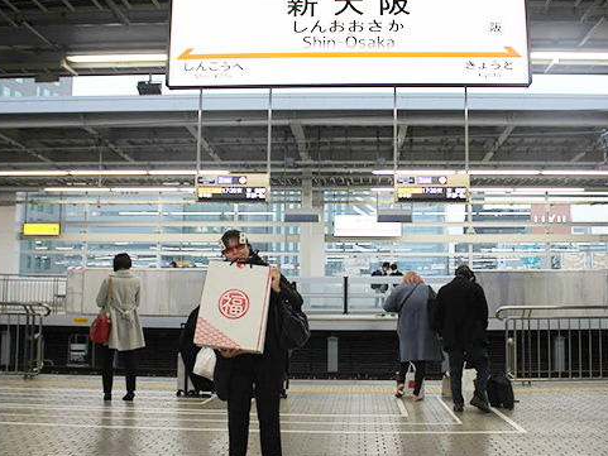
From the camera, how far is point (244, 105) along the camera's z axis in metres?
17.3

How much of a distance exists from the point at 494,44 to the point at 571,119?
12.0 m

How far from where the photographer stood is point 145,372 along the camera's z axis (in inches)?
588

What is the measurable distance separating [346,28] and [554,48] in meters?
3.44

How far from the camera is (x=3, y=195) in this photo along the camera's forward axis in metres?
27.9

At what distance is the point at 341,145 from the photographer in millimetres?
21632

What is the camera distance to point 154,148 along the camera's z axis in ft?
72.6

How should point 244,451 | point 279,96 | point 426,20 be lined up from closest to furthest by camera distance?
point 244,451 → point 426,20 → point 279,96

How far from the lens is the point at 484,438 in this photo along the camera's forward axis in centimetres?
573

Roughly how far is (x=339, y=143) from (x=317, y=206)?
5317 mm

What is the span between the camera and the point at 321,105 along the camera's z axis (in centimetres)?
1700

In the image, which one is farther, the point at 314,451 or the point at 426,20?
the point at 426,20

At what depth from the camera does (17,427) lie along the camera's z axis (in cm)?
619

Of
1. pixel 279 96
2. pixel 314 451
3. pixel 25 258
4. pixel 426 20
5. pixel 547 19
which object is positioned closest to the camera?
pixel 314 451

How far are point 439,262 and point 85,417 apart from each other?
20849 mm

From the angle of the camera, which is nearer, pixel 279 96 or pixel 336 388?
pixel 336 388

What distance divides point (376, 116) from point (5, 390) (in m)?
11.6

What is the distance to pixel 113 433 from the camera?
591 centimetres

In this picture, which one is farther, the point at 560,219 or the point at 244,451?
the point at 560,219

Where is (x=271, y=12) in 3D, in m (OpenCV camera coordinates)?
(-0.32, -2.11, 6.48)

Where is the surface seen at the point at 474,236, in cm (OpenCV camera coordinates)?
(672, 35, 2593)

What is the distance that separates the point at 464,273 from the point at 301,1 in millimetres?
3398

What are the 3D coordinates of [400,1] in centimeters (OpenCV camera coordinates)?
(93, -219, 636)
